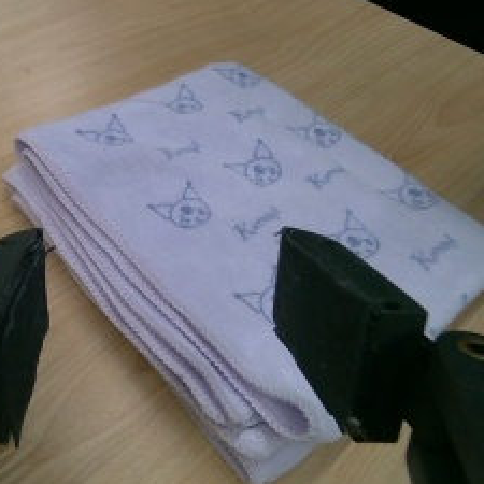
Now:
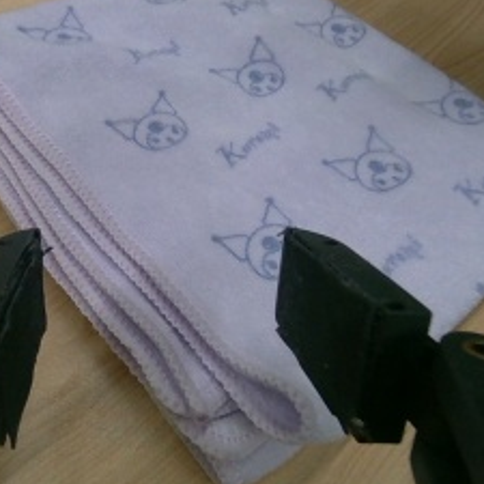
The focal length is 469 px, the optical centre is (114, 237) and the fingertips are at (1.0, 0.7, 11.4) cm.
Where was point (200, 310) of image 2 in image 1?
[230, 348]
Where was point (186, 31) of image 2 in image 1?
[204, 134]
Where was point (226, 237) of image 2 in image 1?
[245, 294]
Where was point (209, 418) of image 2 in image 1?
[242, 426]
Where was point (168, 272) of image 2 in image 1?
[205, 320]
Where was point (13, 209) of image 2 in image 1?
[80, 273]
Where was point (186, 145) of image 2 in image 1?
[210, 223]
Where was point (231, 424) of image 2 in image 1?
[257, 432]
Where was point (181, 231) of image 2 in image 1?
[211, 289]
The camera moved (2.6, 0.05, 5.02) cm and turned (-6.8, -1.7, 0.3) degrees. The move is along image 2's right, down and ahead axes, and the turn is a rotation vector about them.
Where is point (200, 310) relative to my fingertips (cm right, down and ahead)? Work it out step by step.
In image 1: (230, 348)
Lens distortion: small
Corrected for the turn = (230, 348) rotated by (6.8, 1.7, -0.3) degrees = (243, 291)
Disparity in x = 243 - 200 = 43 px
Pixels from centre = 243 - 114 = 129 px
Depth = (focal length * move right - pixels from centre * move ahead) / disparity = (469 * 2.6 - 129 * 5.02) / 43 = (1219.4 - 647.58) / 43 = 571.82 / 43 = 13.3 cm
Right of the camera = (x - centre x) * depth / focal length = (200 - 114) * 13.3 / 469 = 2.4 cm
Down from the camera = (y - centre y) * depth / focal length = (310 - 237) * 13.3 / 469 = 2.1 cm
Offset = (right, down, depth) - fingertips = (2.4, 2.1, 13.3) - (1.0, 0.7, 11.4) = (1.4, 1.4, 1.9) cm
Would closing now pinch that exact spot? no
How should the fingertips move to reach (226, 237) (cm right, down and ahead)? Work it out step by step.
In image 1: (245, 294)
Lens distortion: small
Corrected for the turn = (245, 294) rotated by (6.8, 1.7, -0.3) degrees = (259, 238)
Disparity in x = 259 - 226 = 33 px
Pixels from centre = 259 - 114 = 145 px
Depth = (focal length * move right - pixels from centre * move ahead) / disparity = (469 * 2.6 - 145 * 5.02) / 33 = (1219.4 - 727.9) / 33 = 491.5 / 33 = 14.9 cm
Right of the camera = (x - centre x) * depth / focal length = (226 - 114) * 14.9 / 469 = 3.6 cm
Down from the camera = (y - centre y) * depth / focal length = (237 - 237) * 14.9 / 469 = 0.0 cm
Offset = (right, down, depth) - fingertips = (3.6, 0.0, 14.9) - (1.0, 0.7, 11.4) = (2.6, -0.7, 3.5) cm
Would closing now pinch that exact spot? no
